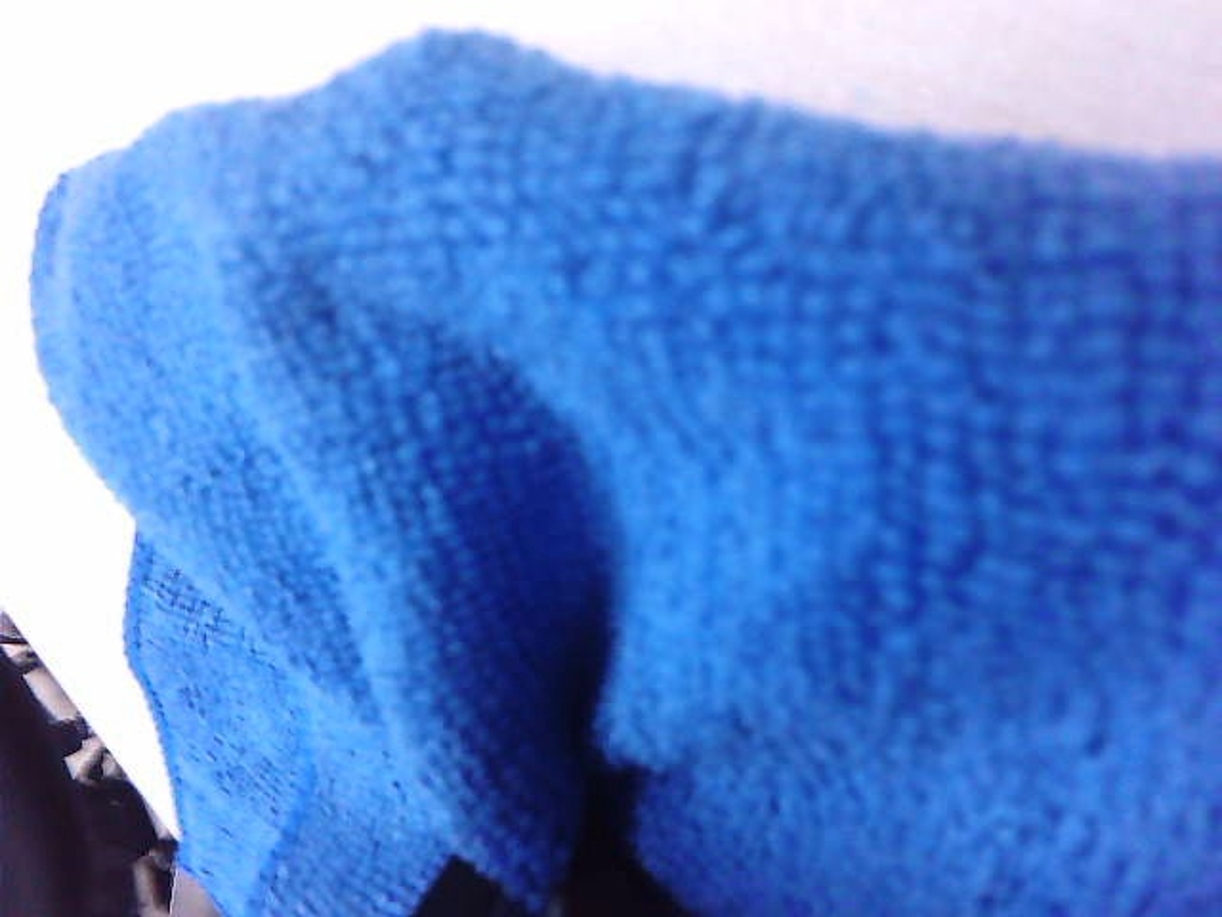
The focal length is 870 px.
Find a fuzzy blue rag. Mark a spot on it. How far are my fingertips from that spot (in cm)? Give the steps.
Where the fingertips would meet: at (540, 794), depth ≈ 9.6 cm
Fuzzy blue rag: at (764, 478), depth ≈ 6.7 cm
Forward = object depth − fingertip depth = 6.7 − 9.6 = -2.9 cm
Right of the fingertips ≈ 2.0 cm
Down from the fingertips ≈ -3.5 cm
Distance = √(forward² + right² + down²) = √((-2.9)² + 2.0² + (-3.5)²) = 5.0 cm
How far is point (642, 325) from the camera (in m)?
0.07
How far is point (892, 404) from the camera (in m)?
0.06
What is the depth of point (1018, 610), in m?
0.06
